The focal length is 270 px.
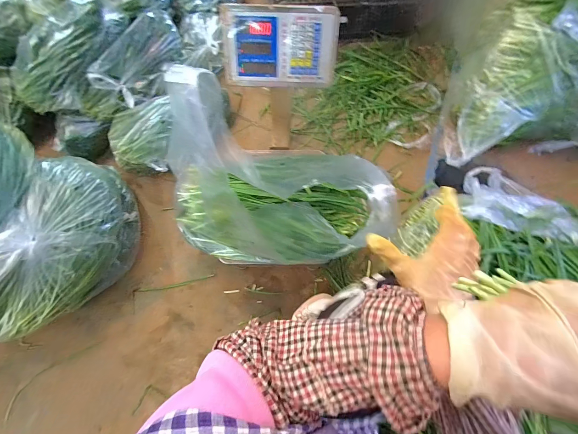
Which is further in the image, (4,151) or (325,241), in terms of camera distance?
(4,151)

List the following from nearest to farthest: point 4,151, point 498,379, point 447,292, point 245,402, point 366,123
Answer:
point 498,379 < point 245,402 < point 447,292 < point 4,151 < point 366,123

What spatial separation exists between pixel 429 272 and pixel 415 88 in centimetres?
91.8

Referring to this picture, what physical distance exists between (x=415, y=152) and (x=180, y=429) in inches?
37.12

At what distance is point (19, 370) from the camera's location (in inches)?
28.94

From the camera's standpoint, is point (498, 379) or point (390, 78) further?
point (390, 78)

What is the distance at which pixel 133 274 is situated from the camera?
76.9cm

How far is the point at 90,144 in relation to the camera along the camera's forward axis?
856 millimetres

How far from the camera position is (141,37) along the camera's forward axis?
32.99 inches

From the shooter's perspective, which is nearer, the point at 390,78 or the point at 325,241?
the point at 325,241

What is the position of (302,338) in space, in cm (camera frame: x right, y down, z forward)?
(1.1, 10.1, 22.4)

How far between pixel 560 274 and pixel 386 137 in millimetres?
583

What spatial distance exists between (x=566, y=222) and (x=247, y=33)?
2.496 ft

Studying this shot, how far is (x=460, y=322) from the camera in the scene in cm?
16.9

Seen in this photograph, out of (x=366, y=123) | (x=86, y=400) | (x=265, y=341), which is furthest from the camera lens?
(x=366, y=123)

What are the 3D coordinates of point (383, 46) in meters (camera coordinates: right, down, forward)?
(0.373, -0.674, 1.053)

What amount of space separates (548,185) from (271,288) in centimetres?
78.2

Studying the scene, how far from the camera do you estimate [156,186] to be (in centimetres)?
90.2

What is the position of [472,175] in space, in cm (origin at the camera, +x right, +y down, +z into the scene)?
(46.5, -10.4, 67.6)

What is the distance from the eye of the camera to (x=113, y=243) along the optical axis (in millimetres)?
692

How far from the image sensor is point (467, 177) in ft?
2.23

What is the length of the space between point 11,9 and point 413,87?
4.345 ft

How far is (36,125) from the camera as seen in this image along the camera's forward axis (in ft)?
2.98
